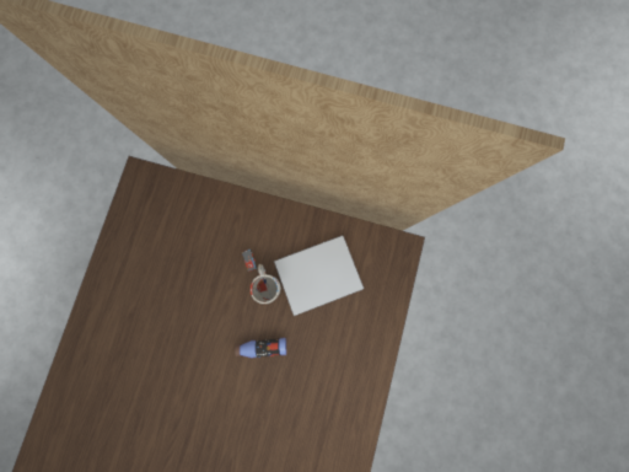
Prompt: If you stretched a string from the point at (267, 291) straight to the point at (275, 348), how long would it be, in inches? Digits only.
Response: 6.3

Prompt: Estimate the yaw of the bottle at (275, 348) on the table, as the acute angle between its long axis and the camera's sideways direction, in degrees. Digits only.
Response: 5

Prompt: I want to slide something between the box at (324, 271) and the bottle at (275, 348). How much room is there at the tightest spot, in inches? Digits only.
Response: 2.6

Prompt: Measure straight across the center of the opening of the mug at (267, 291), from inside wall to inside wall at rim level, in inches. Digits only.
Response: 2.7

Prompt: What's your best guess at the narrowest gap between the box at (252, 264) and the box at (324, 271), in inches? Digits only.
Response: 2.2

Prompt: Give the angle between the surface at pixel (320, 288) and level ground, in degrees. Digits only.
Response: 0

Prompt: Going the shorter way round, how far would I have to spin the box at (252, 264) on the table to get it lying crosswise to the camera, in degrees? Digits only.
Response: 71

